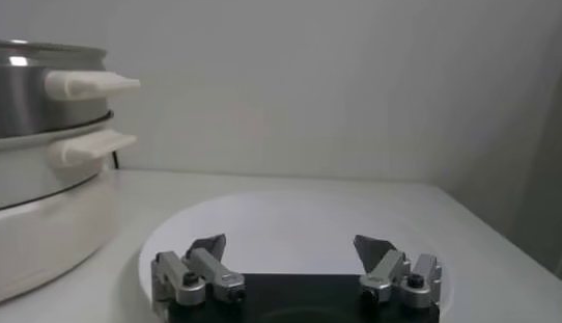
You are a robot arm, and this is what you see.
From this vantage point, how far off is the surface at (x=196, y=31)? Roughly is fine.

60 centimeters

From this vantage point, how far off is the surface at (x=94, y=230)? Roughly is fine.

36 centimeters

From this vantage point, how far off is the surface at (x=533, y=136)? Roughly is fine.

65 centimeters

